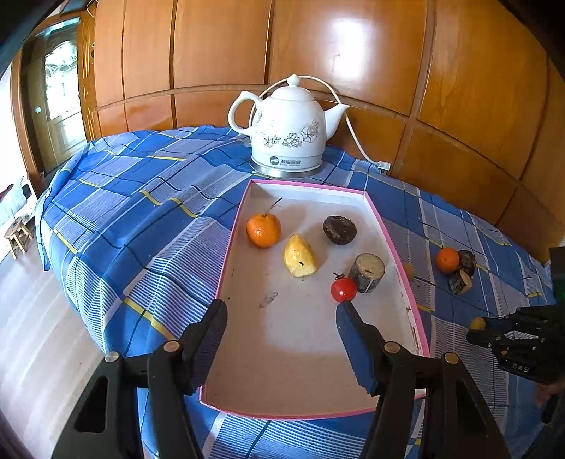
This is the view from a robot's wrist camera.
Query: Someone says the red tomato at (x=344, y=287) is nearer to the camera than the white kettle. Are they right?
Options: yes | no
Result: yes
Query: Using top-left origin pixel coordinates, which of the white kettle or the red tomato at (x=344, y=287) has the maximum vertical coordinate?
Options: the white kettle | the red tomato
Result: the red tomato
